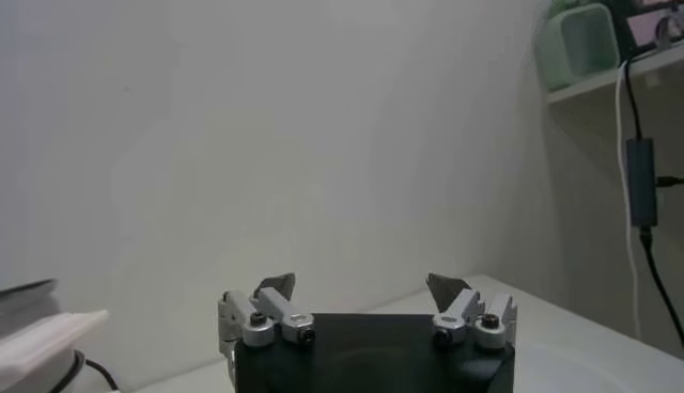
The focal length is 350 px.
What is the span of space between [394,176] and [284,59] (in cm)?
27.5

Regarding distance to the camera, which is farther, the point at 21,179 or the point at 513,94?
the point at 513,94

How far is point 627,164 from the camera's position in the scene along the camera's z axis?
499mm

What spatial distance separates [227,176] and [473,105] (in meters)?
0.460

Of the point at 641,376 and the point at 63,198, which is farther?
the point at 63,198

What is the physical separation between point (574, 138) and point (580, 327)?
432mm

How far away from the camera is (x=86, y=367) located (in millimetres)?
549

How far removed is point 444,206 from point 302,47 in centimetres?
37.4

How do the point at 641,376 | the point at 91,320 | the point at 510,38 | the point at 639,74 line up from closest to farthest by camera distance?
the point at 91,320 < the point at 641,376 < the point at 639,74 < the point at 510,38

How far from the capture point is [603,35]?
0.620 meters

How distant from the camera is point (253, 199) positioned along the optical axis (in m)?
0.581

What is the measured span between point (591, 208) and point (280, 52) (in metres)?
0.672

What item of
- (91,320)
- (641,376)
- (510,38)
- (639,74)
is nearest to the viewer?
(91,320)

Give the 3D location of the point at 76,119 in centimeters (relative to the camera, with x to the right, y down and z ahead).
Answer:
(-41.7, -12.2, 53.5)

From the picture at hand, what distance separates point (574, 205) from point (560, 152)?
0.367ft

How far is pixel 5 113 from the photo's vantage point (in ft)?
1.707

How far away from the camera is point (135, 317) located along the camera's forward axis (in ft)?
1.826

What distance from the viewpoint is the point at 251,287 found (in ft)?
1.921

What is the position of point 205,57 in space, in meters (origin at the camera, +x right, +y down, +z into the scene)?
(-0.228, -0.229, 0.565)

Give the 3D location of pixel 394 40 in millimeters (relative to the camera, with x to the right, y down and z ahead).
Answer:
(86, -280, 618)

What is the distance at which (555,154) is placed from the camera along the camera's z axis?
68.2cm

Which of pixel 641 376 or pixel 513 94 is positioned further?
pixel 513 94

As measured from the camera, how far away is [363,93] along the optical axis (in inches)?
23.99
